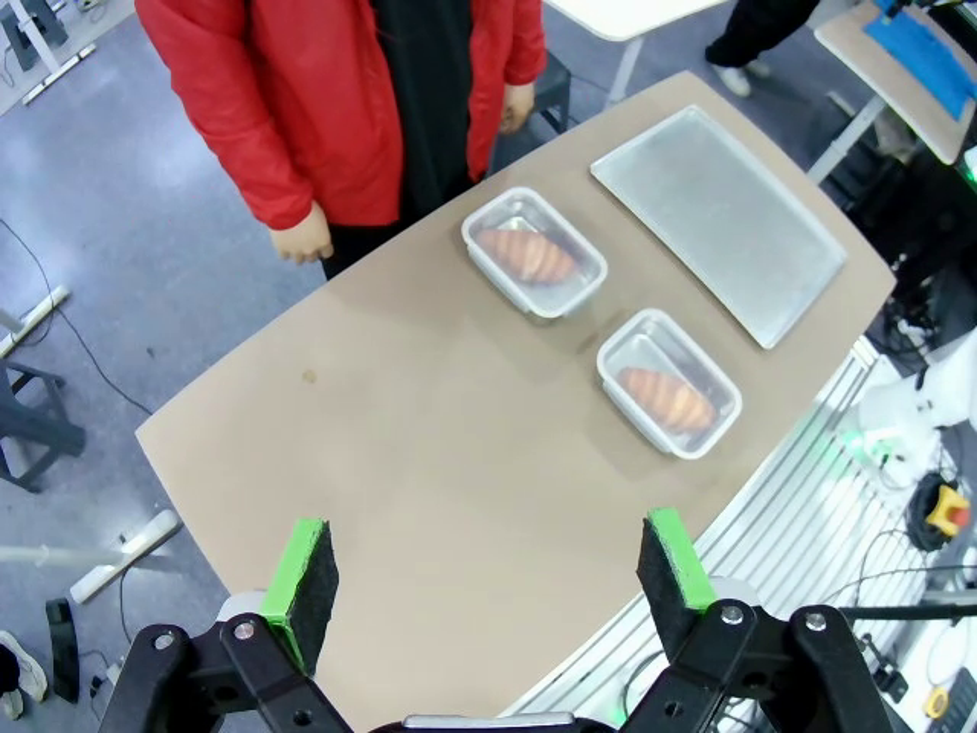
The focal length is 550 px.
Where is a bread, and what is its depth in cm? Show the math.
Pixel: (527, 255)
Edge pixels: (489, 229), (565, 280)
Size in the image = √((565 − 489)² + (280 − 229)²) = 92 px
True size ≈ 13.3 cm
Distance from the camera = focal length × true size ÷ size in the image = 550 × 13.3 ÷ 92 = 79.5 cm
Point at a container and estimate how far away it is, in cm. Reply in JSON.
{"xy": [652, 344], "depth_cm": 76.3}
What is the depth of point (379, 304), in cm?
75.5
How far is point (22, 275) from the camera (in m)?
1.627
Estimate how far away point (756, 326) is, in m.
0.792
